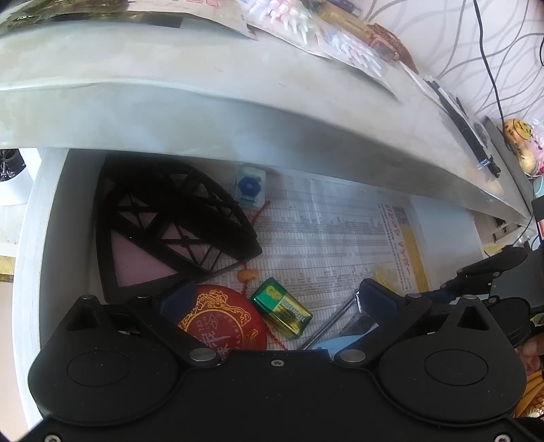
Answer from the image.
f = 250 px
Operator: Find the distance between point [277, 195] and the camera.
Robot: Roughly 246 mm
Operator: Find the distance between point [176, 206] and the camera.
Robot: Roughly 181 mm
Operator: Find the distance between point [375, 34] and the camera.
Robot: Roughly 218 mm
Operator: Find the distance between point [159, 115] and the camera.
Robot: Roughly 70 mm
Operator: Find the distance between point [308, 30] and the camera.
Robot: Roughly 124 mm
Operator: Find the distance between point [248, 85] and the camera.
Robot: Roughly 78 mm
